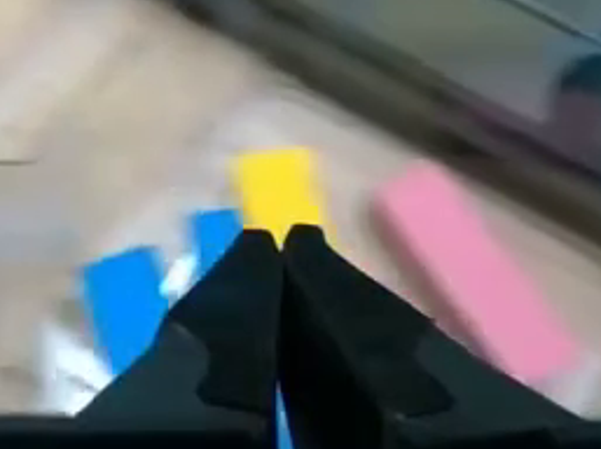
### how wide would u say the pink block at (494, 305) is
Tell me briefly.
Maybe 26 millimetres.

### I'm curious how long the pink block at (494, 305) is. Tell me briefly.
About 74 millimetres.

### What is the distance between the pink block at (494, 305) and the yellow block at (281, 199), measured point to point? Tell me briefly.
Just about 71 millimetres.

